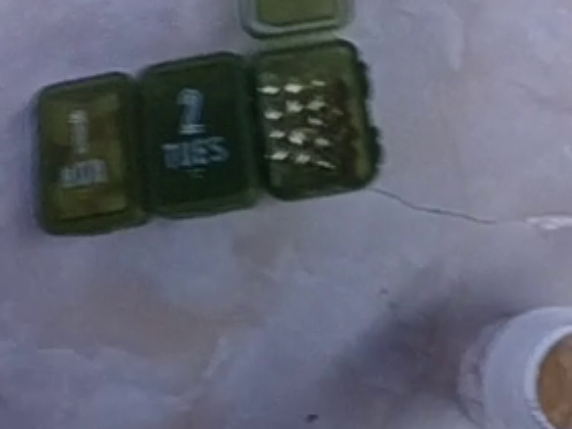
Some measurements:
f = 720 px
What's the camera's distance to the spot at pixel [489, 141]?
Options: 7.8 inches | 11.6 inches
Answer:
7.8 inches
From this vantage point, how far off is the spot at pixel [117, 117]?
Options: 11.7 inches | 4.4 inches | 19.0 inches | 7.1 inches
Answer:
7.1 inches
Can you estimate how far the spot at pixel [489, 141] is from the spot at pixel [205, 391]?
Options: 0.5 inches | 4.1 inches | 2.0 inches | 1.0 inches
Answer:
4.1 inches
